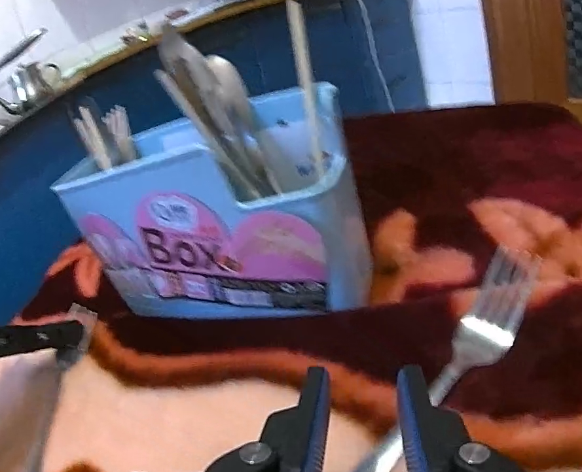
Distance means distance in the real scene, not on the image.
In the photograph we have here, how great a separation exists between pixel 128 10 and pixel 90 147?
1165 mm

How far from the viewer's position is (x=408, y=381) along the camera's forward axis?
0.101 m

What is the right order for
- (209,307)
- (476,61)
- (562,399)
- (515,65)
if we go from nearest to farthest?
1. (562,399)
2. (209,307)
3. (515,65)
4. (476,61)

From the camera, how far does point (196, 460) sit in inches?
6.51

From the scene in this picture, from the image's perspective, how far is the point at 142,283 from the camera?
258 mm

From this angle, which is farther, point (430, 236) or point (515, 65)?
point (515, 65)

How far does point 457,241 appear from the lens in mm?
239

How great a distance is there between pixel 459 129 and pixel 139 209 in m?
0.314

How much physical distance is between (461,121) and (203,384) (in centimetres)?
35.9

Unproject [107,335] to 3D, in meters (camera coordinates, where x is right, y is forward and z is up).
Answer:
(-0.141, 0.275, -0.070)

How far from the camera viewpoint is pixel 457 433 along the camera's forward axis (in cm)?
7.7

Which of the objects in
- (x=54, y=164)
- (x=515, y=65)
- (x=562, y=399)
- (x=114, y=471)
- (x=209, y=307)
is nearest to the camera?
(x=562, y=399)

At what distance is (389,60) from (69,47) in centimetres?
107.1

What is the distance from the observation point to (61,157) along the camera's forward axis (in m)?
0.690

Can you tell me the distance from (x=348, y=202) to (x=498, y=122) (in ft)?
0.838

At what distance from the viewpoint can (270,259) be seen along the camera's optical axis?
20.9cm

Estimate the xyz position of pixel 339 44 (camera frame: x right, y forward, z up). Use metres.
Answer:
(0.125, 1.118, 0.584)

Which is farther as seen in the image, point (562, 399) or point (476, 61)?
point (476, 61)

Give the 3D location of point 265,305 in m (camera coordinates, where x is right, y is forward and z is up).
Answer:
(-0.015, 0.232, -0.040)

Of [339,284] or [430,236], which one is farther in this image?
[430,236]

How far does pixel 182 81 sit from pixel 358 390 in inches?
7.30

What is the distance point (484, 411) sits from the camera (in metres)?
0.138

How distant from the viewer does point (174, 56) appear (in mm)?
206
